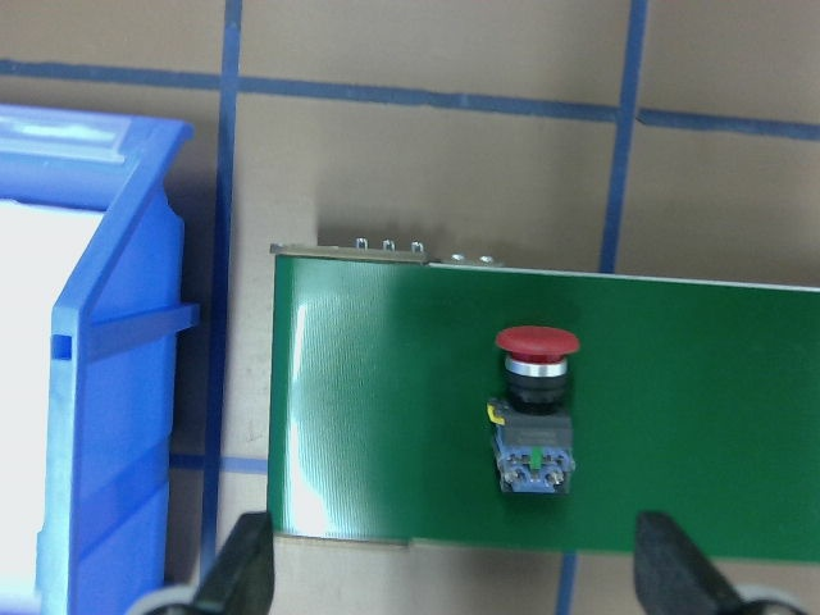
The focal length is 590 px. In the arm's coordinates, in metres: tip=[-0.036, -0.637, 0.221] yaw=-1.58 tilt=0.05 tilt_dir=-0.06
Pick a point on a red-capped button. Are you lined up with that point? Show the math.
Red-capped button: pixel (531, 345)
Where the gripper would land: (439, 402)
Gap right in the picture ≈ 0.045 m
Gap up in the picture ≈ 0.030 m
Picture right, in the arm's axes = (cos(yaw), sin(yaw)) = (cos(-1.58), sin(-1.58)) = (-0.009, -1.000)
Picture up, in the arm's axes = (-sin(yaw), cos(yaw)) = (1.000, -0.009)
Move = gap right * picture right + gap up * picture up = 0.045 * (-0.009, -1.000) + 0.030 * (1.000, -0.009) = (0.030, -0.045) m
New position = tip + move = (-0.036, -0.637) + (0.030, -0.045) = (-0.006, -0.682) m
Length of the move = sqrt(0.030^2 + (-0.045)^2) = 0.054 m
Lined up (within 0.02 m)? 0.054 >= 0.02, so no
